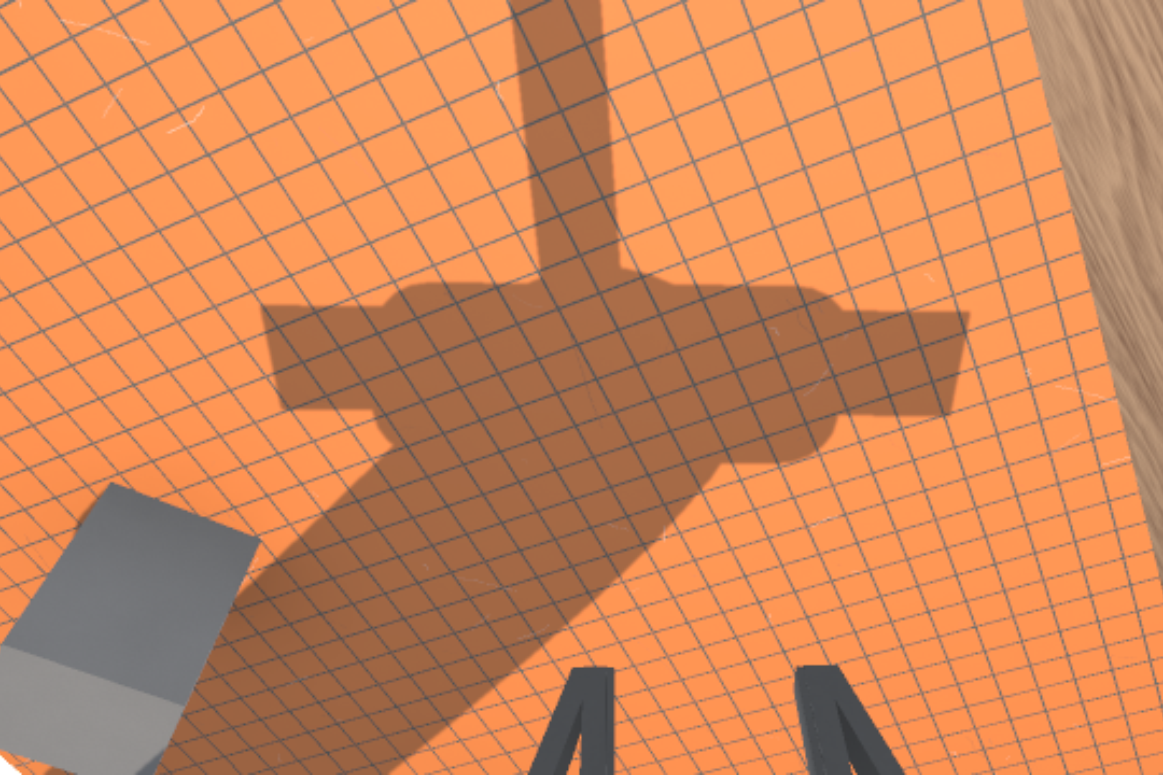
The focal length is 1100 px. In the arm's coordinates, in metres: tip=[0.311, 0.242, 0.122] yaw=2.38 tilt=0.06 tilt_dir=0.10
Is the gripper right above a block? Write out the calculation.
Block: pixel (115, 638)
Going straight down, the gripper lands at: (688, 219)
Error right in the picture ≈ -0.130 m
Error up in the picture ≈ -0.087 m
Picture right, in the arm's axes = (cos(yaw), sin(yaw)) = (cos(2.38), sin(2.38)) = (-0.724, 0.690)
Picture up, in the arm's axes = (-sin(yaw), cos(yaw)) = (-0.690, -0.724)
Move = error right × picture right + error up × picture up = -0.130 × (-0.724, 0.690) + (-0.087) × (-0.690, -0.724) = (0.154, -0.027) m
Goal = tip + move = (0.311, 0.242) + (0.154, -0.027) = (0.465, 0.215) m
Distance to move = √(0.154² + (-0.027)²) = 0.156 m
Lined up (within 0.02 m)? 0.156 ≥ 0.02, so no
